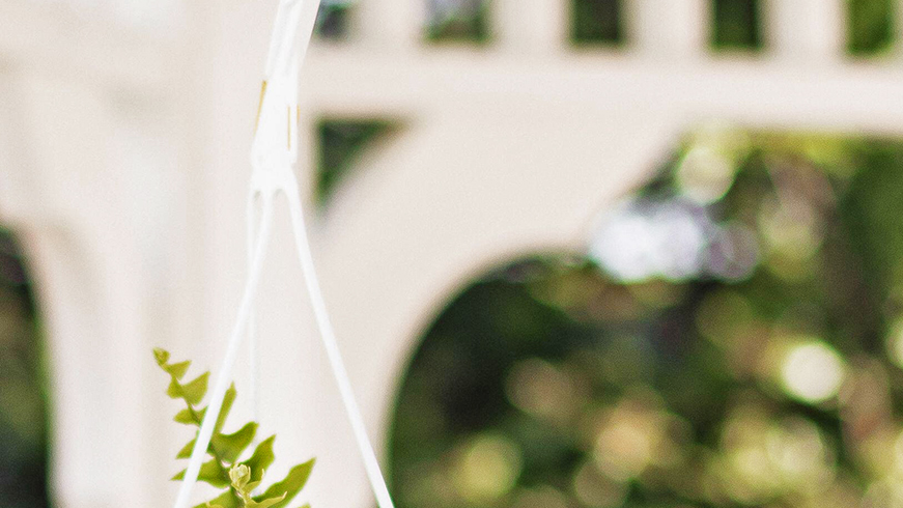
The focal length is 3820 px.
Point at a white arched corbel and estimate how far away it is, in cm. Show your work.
Position in the image: (435, 252)
Edges: (290, 436), (574, 108)
Size in the image = sqrt((574 - 290)^2 + (436 - 108)^2) = 434 px
Actual size ≈ 34.2 cm
Depth = focal length * actual size / size in the image = 3820 * 34.2 / 434 = 301.0 cm
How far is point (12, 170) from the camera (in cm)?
290.9
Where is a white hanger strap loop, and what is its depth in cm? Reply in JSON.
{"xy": [288, 190], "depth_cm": 164.7}
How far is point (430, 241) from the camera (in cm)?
301.4
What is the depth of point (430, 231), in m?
3.008
